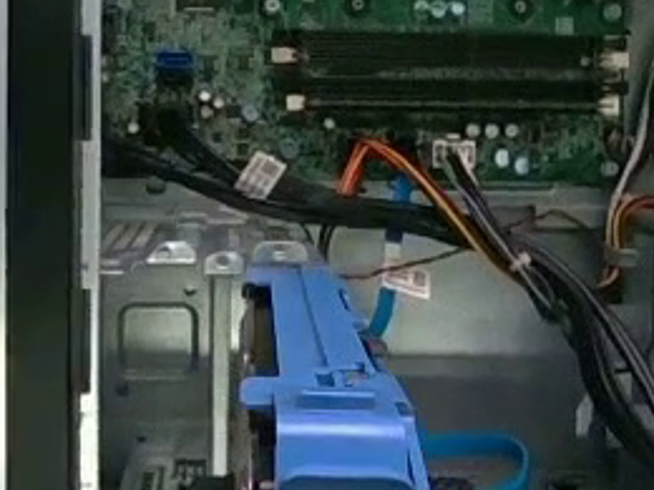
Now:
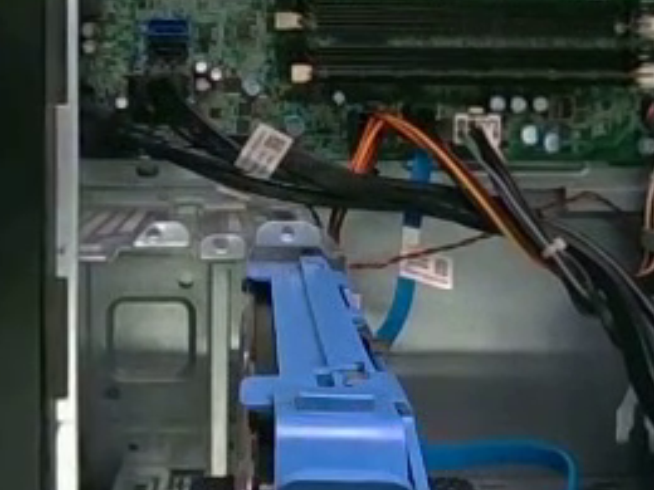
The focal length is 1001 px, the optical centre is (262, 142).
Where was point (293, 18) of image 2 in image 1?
[288, 52]
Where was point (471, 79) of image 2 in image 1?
[450, 107]
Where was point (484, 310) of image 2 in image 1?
[458, 317]
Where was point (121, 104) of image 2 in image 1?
[133, 128]
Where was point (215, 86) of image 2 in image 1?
[217, 113]
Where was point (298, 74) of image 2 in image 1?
[292, 102]
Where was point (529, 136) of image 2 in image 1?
[502, 160]
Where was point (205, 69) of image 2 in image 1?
[208, 97]
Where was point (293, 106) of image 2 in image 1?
[287, 131]
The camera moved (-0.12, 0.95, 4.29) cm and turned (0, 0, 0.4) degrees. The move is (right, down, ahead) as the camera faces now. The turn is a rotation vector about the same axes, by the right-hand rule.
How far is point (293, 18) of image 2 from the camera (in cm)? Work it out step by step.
Match in image 1: (288, 52)
Lens distortion: small
With the camera's turn undone = (288, 52) rotated by (0, 0, -0.4) degrees = (287, 52)
Parallax in y = 52 - 18 = 34 px
Pixels from centre = 52 - 142 = -90 px
Depth = (focal length * move down - pixels from centre * move ahead) / parallax = (1001 * 0.95 - (-90) * 4.29) / 34 = (950.95 - (-386.1)) / 34 = 1337.05 / 34 = 39.3 cm
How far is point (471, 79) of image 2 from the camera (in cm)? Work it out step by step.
Match in image 1: (450, 107)
Lens distortion: small
With the camera's turn undone = (450, 107) rotated by (0, 0, -0.4) degrees = (450, 106)
Parallax in y = 106 - 79 = 27 px
Pixels from centre = 106 - 142 = -36 px
Depth = (focal length * move down - pixels from centre * move ahead) / parallax = (1001 * 0.95 - (-36) * 4.29) / 27 = (950.95 - (-154.44)) / 27 = 1105.39 / 27 = 40.9 cm
